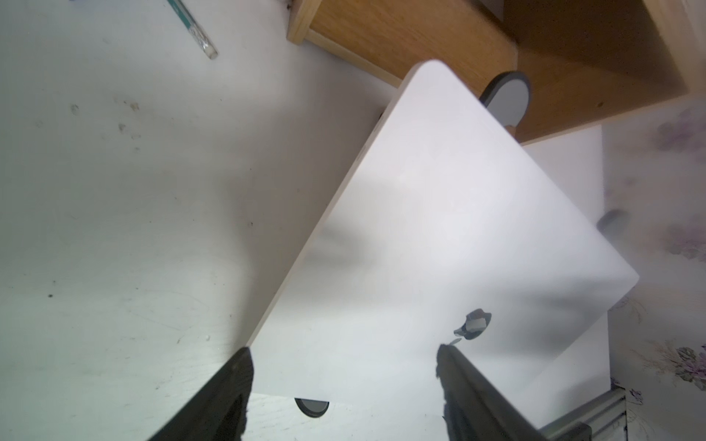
Question: How far is the spot at (226, 121) from where the picture was taken?
Answer: 181 millimetres

Question: Does the spot at (542, 80) appear deeper in the image than the spot at (589, 275)?
Answer: yes

Question: Along the viewing direction, how far away is the spot at (241, 261)?
Answer: 182 millimetres

Question: Is the spot at (325, 68) in excess of 100 millimetres from the lens?
Answer: yes

